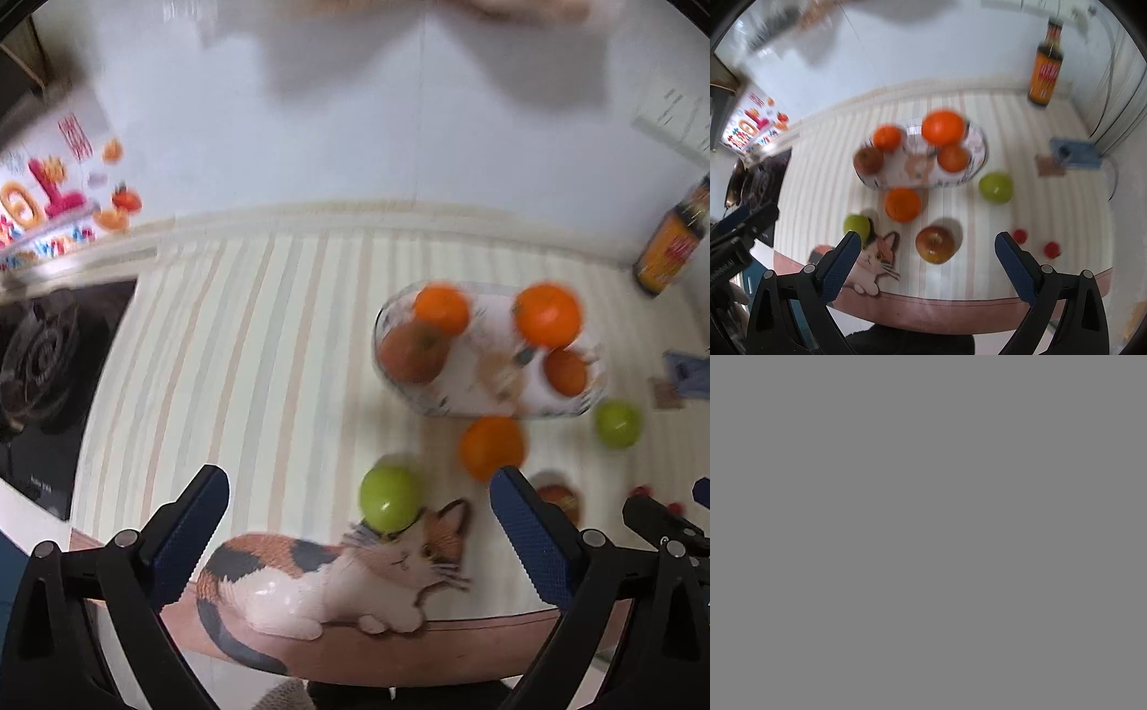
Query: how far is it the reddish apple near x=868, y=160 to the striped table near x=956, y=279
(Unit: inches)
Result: 10.7 inches.
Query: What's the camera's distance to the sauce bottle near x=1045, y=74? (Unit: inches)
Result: 9.5 inches.
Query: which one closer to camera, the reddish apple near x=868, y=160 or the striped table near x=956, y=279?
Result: The striped table.
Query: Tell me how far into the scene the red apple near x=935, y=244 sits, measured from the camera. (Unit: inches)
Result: 9.5 inches.
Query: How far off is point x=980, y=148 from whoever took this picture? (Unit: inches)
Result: 12.3 inches.
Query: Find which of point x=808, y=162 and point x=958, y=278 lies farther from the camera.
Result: Point x=808, y=162.
